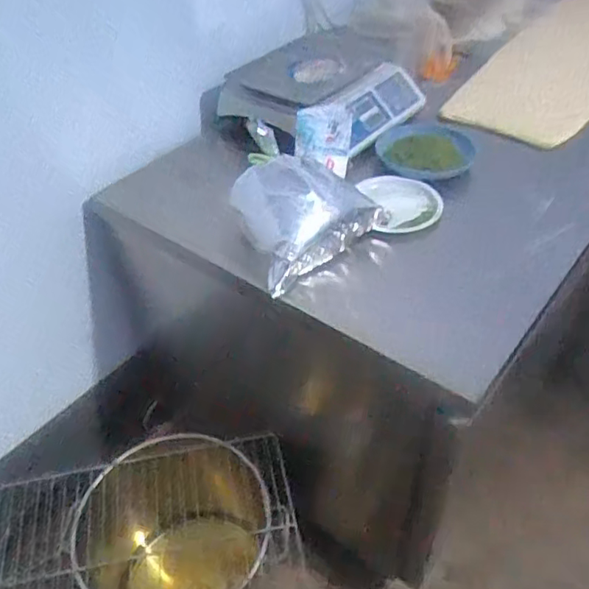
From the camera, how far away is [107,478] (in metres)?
1.157

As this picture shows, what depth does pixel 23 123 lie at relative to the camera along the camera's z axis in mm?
1315

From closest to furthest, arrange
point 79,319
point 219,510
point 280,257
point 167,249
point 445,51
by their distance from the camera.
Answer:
1. point 280,257
2. point 167,249
3. point 219,510
4. point 79,319
5. point 445,51

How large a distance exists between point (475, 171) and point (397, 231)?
0.226m

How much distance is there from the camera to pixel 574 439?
1.456 metres

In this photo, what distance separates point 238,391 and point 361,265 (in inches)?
27.15

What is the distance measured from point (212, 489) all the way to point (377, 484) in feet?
1.507

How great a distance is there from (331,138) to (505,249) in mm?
382

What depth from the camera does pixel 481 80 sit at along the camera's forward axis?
1.475 meters

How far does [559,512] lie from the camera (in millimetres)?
1470

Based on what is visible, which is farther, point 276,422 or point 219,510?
point 276,422

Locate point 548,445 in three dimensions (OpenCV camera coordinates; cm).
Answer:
(62.3, 37.0, 145.2)

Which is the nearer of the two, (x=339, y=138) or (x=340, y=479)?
(x=339, y=138)

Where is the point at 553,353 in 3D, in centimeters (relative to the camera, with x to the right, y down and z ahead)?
(59.4, 13.4, 135.9)

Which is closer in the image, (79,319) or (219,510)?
(219,510)

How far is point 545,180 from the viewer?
112.9cm

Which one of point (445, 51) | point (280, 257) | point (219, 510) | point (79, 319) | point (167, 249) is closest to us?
point (280, 257)

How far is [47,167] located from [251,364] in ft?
2.219

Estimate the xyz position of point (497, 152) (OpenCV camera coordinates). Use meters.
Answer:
(0.396, -0.278, 1.156)

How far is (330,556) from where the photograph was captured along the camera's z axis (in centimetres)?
138.8

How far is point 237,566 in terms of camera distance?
131.6 cm

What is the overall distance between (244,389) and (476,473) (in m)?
0.622

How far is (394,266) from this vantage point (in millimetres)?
1053
